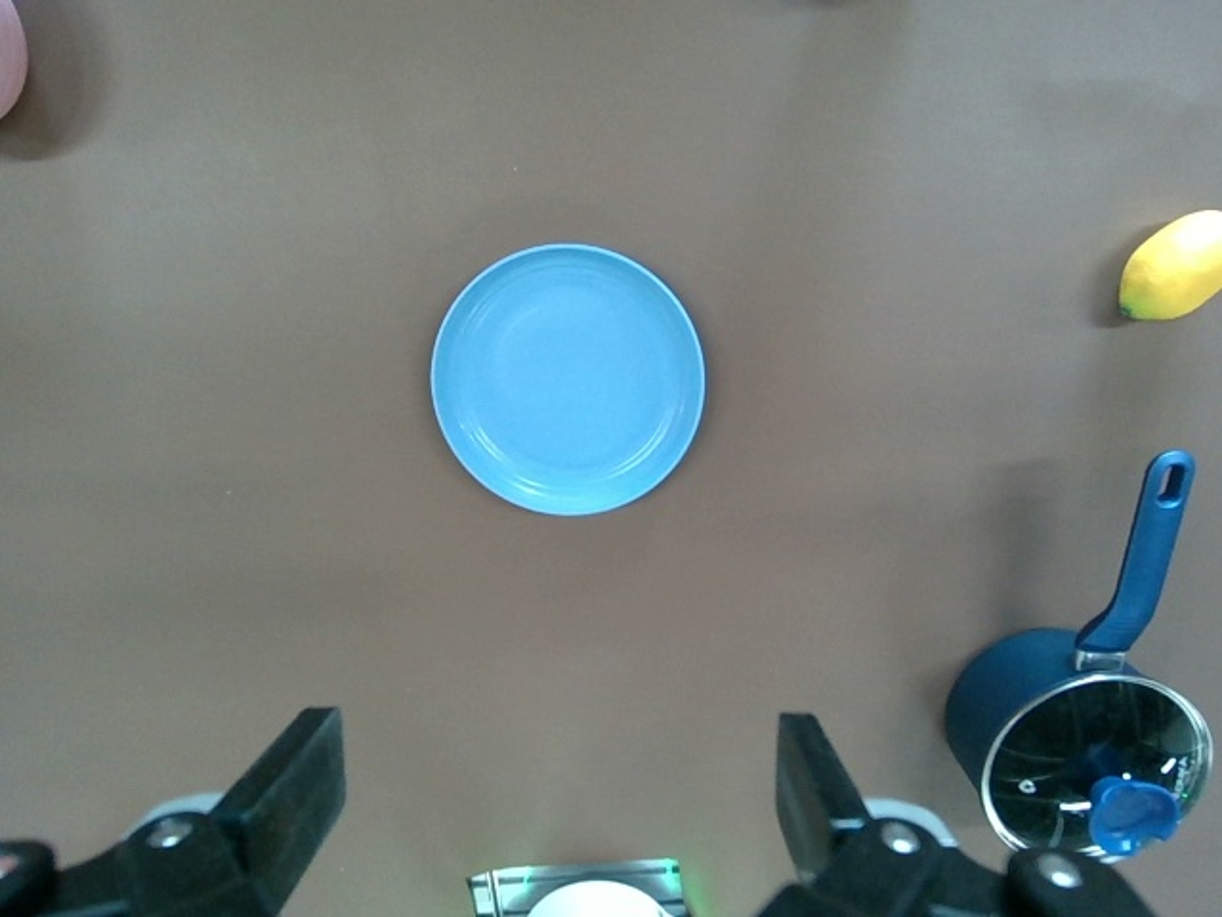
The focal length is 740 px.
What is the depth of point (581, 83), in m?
0.51
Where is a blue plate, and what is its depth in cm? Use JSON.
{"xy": [566, 354], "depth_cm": 55.0}
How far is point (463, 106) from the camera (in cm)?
50.8
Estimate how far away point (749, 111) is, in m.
0.51
